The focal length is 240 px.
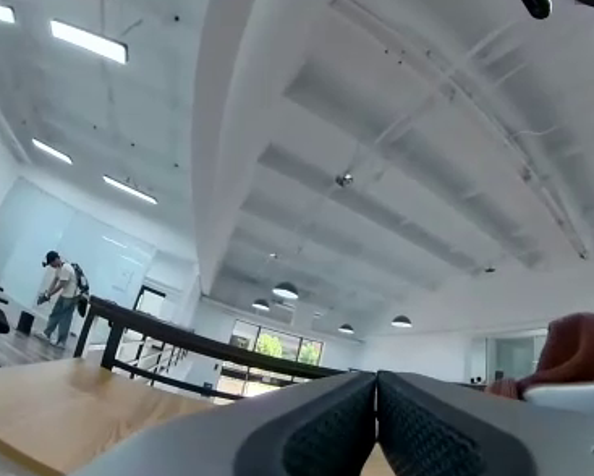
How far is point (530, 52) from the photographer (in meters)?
1.271

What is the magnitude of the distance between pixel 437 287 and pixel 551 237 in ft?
11.402

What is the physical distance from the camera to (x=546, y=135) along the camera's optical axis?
5.734ft

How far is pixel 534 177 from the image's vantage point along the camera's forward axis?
2150 millimetres

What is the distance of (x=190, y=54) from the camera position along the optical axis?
2.827 m

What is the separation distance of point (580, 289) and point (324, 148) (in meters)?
5.789

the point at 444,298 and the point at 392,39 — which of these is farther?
the point at 444,298

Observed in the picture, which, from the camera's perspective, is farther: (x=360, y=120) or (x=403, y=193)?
(x=403, y=193)

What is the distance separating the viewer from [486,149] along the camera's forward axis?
2412mm

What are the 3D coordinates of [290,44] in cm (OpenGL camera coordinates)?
(-14.5, 156.2, -177.6)

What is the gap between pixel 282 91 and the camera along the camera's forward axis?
8.894ft

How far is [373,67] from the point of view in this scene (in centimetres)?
227.2

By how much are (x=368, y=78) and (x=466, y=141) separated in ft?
4.771

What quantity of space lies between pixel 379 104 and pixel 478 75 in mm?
1167

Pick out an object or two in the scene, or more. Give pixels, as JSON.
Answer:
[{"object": "brown cloth", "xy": [588, 348]}]

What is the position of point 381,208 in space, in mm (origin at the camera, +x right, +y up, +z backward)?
(1505, 569, -4278)

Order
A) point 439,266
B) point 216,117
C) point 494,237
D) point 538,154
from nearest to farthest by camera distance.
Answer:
point 216,117, point 538,154, point 494,237, point 439,266

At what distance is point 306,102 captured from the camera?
2.893m
